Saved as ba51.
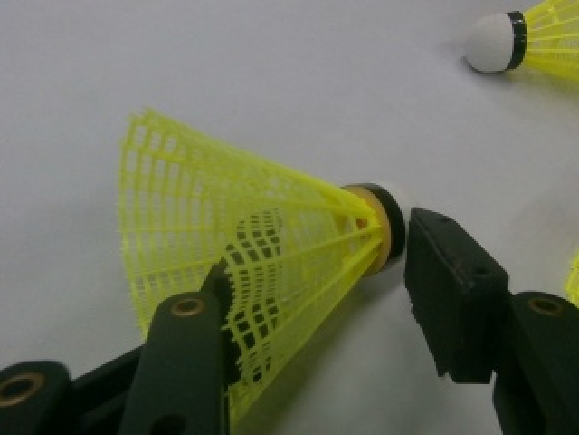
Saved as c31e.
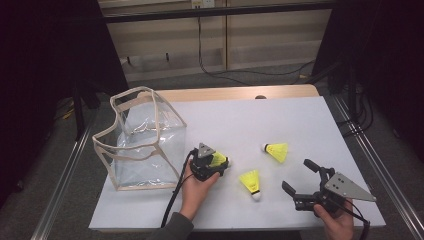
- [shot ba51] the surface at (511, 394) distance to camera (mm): 63
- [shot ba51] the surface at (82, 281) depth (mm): 113
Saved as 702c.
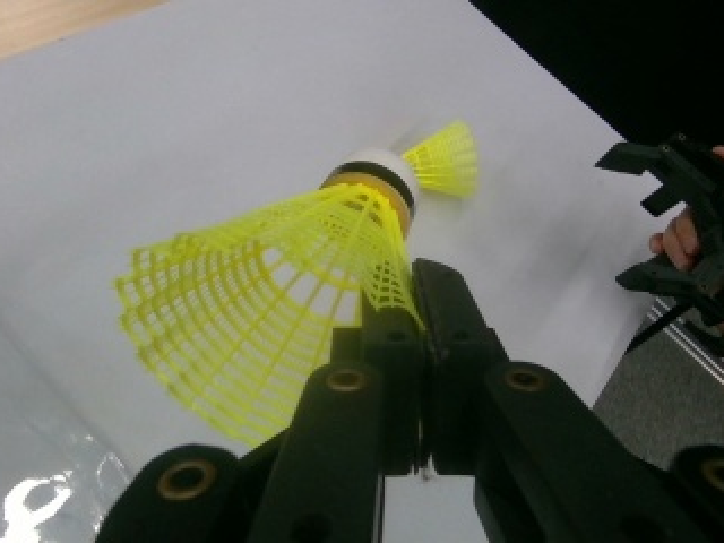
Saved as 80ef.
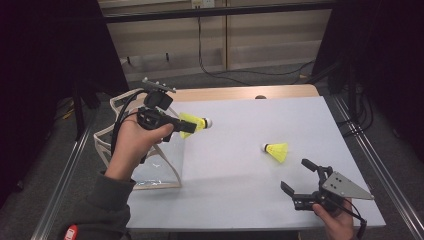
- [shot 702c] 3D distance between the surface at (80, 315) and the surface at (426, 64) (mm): 390
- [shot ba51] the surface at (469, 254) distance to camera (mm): 73
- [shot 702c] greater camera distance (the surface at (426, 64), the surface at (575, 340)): surface at (426, 64)
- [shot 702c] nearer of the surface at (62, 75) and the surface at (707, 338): surface at (62, 75)
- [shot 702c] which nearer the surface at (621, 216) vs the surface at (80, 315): surface at (80, 315)
